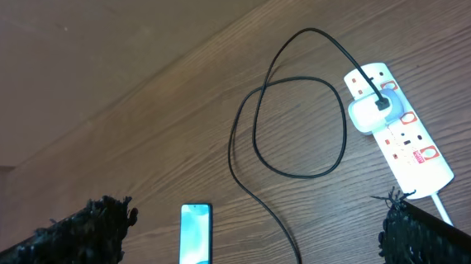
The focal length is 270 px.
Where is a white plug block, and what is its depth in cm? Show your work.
Position in the image: (416, 161)
Opposite edges: (354, 69), (431, 193)
Size in pixels = sqrt((431 - 354)^2 + (193 - 69)^2) = 146 px
Real size ≈ 20.7 cm
Depth = focal length * real size / size in pixels = 270 * 20.7 / 146 = 38.3 cm
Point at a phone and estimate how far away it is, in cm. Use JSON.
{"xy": [196, 213], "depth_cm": 53.1}
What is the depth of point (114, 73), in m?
0.670
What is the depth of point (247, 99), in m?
0.550
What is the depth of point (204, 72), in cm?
62.7
